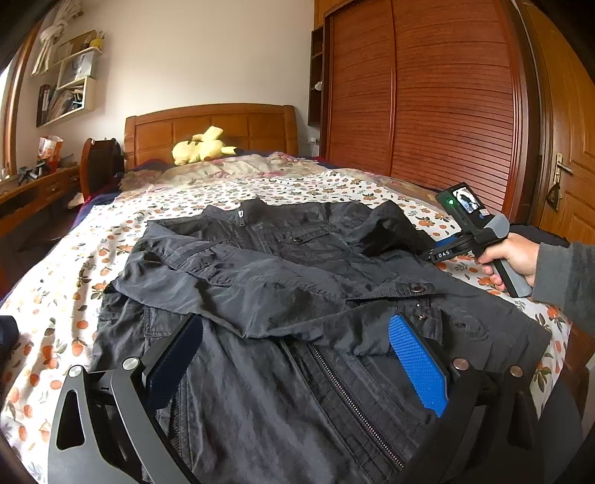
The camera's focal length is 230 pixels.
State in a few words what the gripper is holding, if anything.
Nothing, its jaws are open.
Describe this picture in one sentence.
A dark jacket is spread out on a bed with a fruit-patterned cover in a bedroom, with gripper jaws in the foreground and a hand holding a device with a screen at the right.
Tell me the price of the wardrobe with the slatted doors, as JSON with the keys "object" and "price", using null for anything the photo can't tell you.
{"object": "wardrobe with slatted doors", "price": null}
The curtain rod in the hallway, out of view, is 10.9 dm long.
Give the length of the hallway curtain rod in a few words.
10.9 dm
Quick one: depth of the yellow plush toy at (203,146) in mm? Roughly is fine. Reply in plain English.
1458 mm, roughly.
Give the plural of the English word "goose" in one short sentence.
The plural of "goose" is "geese".
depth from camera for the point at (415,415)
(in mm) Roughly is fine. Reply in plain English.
The depth is 130 mm.
